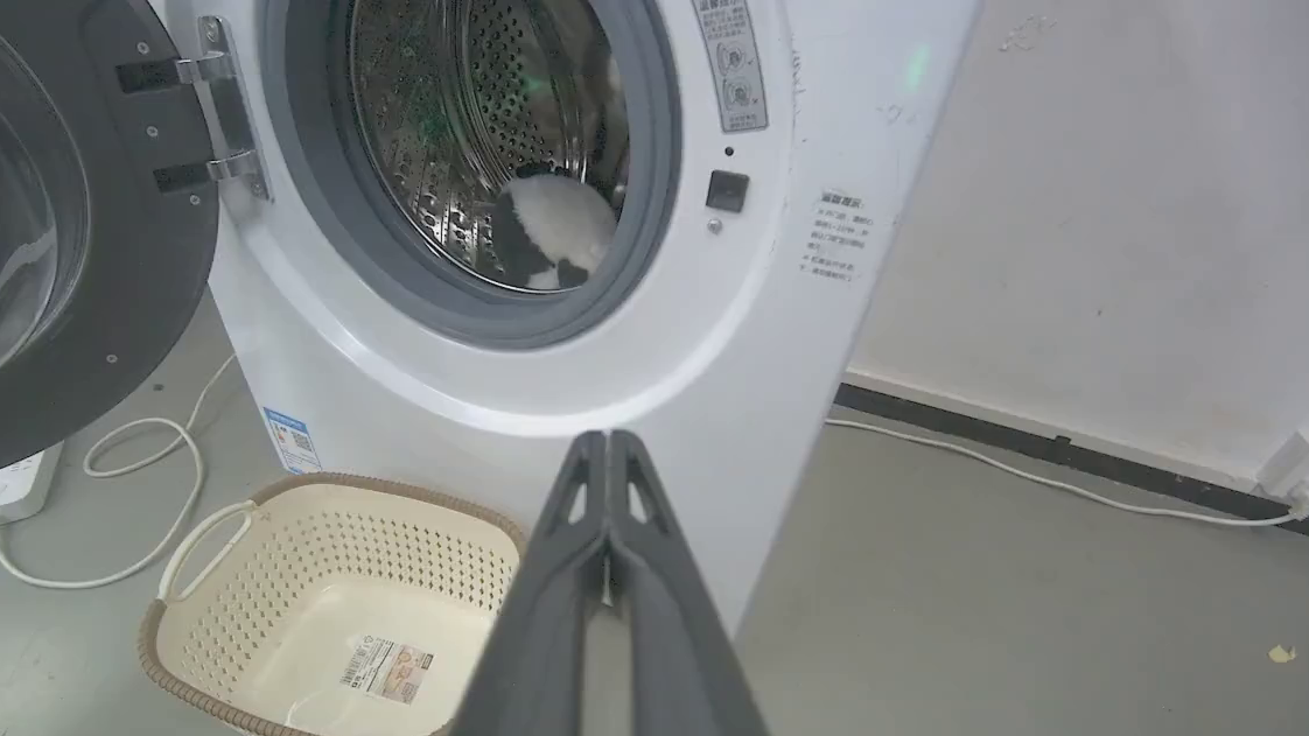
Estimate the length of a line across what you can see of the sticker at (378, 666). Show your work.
Actual span ≈ 7.9 cm
Opposite edges: (352, 656), (421, 682)
Span in the image = sqrt((421 - 352)^2 + (682 - 656)^2) = 74 px
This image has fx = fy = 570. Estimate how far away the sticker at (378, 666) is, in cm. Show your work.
Depth = focal length * actual span / span in the image = 570 * 7.9 / 74 = 60.9 cm
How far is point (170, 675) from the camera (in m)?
0.42
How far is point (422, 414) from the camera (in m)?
0.56
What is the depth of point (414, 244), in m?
0.55
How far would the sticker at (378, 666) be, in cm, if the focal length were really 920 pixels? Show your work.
Depth = focal length * actual span / span in the image = 920 * 7.9 / 74 = 98.2 cm
